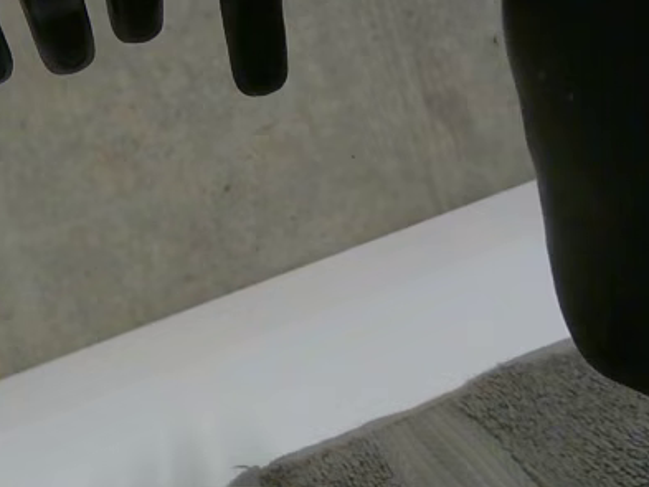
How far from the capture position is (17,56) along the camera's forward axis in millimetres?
561

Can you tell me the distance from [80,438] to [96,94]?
326 mm

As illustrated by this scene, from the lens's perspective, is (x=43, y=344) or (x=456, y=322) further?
(x=43, y=344)

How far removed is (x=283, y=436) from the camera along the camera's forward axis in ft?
1.066

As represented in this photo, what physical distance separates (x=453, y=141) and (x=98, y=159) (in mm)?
356

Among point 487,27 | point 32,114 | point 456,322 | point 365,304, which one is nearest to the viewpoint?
point 456,322

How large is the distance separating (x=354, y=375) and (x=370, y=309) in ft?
0.341

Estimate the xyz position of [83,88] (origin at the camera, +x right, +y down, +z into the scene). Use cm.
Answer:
(-22.3, -14.4, 58.0)

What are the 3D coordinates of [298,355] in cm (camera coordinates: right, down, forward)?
(-1.8, 7.3, 42.4)

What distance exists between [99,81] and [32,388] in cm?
28.4

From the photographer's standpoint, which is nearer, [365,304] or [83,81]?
[365,304]

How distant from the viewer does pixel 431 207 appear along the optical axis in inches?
27.02

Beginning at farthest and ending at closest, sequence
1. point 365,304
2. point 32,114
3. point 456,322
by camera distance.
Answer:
point 32,114
point 365,304
point 456,322

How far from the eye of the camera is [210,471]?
310 mm

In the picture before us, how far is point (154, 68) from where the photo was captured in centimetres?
59.4

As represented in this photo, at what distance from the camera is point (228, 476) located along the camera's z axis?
302 mm

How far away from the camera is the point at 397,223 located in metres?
0.679

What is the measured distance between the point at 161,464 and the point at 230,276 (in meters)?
0.319

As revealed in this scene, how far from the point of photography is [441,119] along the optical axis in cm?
67.6

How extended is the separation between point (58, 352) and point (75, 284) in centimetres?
6.9

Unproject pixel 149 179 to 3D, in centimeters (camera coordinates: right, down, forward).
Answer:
(-16.8, -6.2, 60.7)

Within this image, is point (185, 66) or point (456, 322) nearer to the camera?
point (456, 322)

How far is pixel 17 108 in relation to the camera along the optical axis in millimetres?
567
